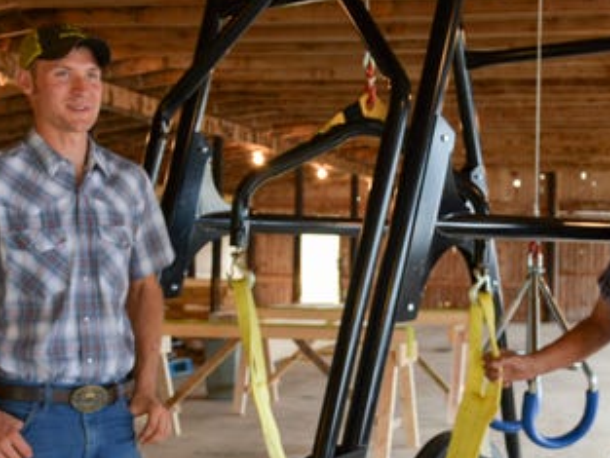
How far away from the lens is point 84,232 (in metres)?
2.29

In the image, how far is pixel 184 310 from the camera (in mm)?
9148

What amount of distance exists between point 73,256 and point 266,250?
18.4m

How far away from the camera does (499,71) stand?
9683mm

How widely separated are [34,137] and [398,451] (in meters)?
4.78

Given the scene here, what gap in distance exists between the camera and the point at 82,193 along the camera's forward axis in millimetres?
2304

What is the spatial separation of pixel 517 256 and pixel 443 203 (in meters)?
17.3

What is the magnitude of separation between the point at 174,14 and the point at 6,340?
5.58 m

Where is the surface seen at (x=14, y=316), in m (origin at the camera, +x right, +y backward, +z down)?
(-0.68, -2.23, 0.21)

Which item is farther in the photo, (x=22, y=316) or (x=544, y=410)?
(x=544, y=410)

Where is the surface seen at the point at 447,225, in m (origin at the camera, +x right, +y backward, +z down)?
(0.37, -2.36, -0.01)

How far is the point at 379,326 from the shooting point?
1.73 m

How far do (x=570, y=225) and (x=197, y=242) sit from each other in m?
1.07

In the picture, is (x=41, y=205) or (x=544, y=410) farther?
(x=544, y=410)

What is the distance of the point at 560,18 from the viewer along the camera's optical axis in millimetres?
7217

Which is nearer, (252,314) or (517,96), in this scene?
(252,314)

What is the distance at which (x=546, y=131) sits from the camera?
13.8m

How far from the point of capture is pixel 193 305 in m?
10.8

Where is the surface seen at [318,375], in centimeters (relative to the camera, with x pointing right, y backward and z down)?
(16, -1056, 170)

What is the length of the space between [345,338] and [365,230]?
0.21 meters

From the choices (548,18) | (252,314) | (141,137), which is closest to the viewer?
(252,314)

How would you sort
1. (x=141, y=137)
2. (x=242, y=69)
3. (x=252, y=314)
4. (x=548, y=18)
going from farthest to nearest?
(x=141, y=137) → (x=242, y=69) → (x=548, y=18) → (x=252, y=314)

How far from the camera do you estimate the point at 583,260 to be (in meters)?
18.5
